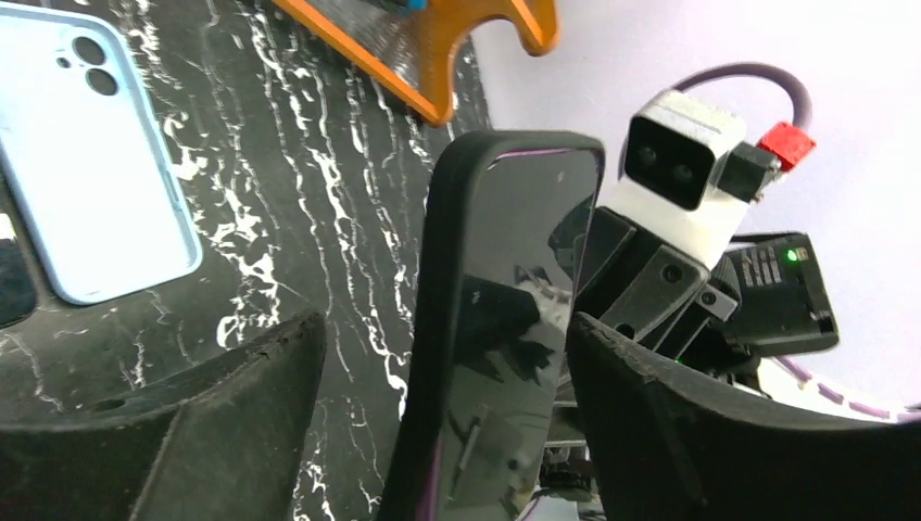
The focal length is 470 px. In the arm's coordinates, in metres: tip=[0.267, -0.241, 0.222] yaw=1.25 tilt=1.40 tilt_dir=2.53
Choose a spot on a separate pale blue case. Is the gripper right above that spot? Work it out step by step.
Separate pale blue case: at (93, 185)
Spot straight below the gripper: (444, 320)
Error right in the picture ≈ -0.035 m
Error up in the picture ≈ 0.093 m
Picture right, in the arm's axes = (cos(yaw), sin(yaw)) = (cos(1.25), sin(1.25)) = (0.315, 0.949)
Picture up, in the arm's axes = (-sin(yaw), cos(yaw)) = (-0.949, 0.315)
Move = error right × picture right + error up × picture up = -0.035 × (0.315, 0.949) + 0.093 × (-0.949, 0.315) = (-0.099, -0.004) m
Goal = tip + move = (0.267, -0.241) + (-0.099, -0.004) = (0.168, -0.245) m
Distance to move = √((-0.099)² + (-0.004)²) = 0.099 m
Lined up (within 0.02 m)? 0.099 ≥ 0.02, so no
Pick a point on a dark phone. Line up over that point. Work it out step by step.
Dark phone: at (513, 178)
Spot straight below the gripper: (444, 320)
Error right in the picture ≈ -0.035 m (measured in the arm's xy plane; from this camera angle, the point appears right of the landing spot)
Error up in the picture ≈ 0.021 m
Picture right, in the arm's axes = (cos(yaw), sin(yaw)) = (cos(1.25), sin(1.25)) = (0.315, 0.949)
Picture up, in the arm's axes = (-sin(yaw), cos(yaw)) = (-0.949, 0.315)
Move = error right × picture right + error up × picture up = -0.035 × (0.315, 0.949) + 0.021 × (-0.949, 0.315) = (-0.031, -0.027) m
Goal = tip + move = (0.267, -0.241) + (-0.031, -0.027) = (0.236, -0.268) m
Distance to move = √((-0.031)² + (-0.027)²) = 0.041 m
Lined up before the move (within 0.02 m)? 0.041 ≥ 0.02, so no
